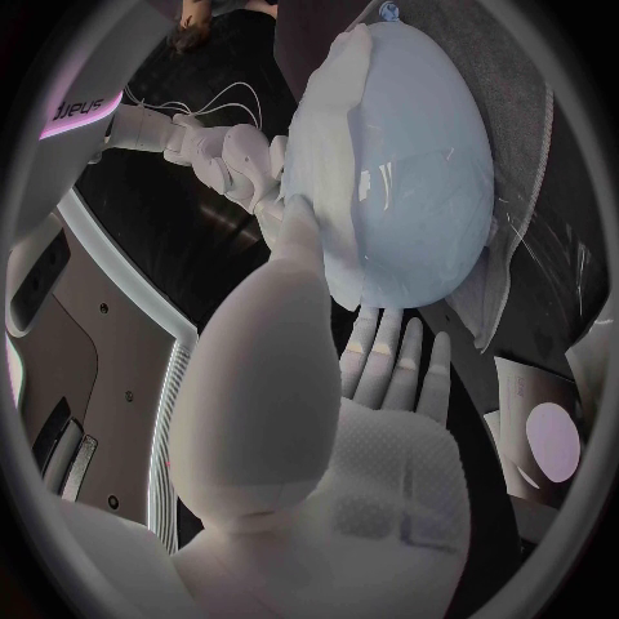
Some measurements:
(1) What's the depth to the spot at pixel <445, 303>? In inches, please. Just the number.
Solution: 9.6
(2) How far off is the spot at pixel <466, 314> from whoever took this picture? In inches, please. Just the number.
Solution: 7.2
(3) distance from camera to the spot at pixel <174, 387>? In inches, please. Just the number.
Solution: 40.6
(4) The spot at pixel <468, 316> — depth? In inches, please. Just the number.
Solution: 7.1
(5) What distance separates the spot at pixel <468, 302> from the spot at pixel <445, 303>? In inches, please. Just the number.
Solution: 2.9
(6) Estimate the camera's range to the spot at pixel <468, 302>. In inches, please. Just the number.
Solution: 6.8
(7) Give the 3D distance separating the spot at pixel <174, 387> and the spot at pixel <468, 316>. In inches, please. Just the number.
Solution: 61.6
